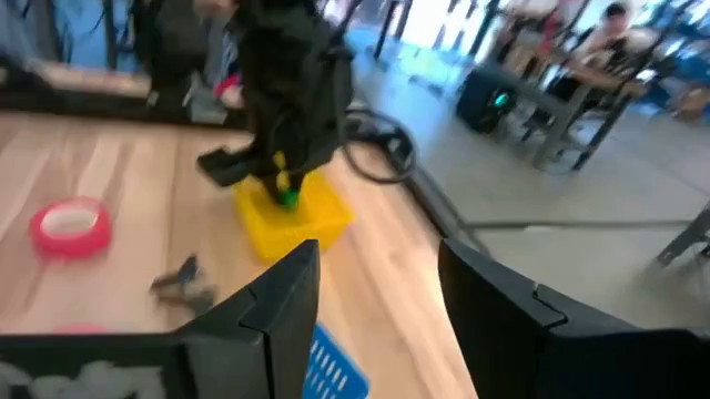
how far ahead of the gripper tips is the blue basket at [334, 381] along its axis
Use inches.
About 4.6 in along the axis.
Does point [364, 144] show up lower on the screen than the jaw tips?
No.
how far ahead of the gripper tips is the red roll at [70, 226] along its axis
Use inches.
About 8.5 in along the axis.
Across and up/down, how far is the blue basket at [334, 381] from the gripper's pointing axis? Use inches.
Move 1.0 in left and 7.0 in down.
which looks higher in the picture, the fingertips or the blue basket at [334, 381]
In the picture, the fingertips appear higher than the blue basket at [334, 381].
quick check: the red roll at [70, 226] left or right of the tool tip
I'm going with left.
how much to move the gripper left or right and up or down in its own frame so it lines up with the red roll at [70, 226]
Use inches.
Move the gripper 11.1 in left and 3.6 in down.
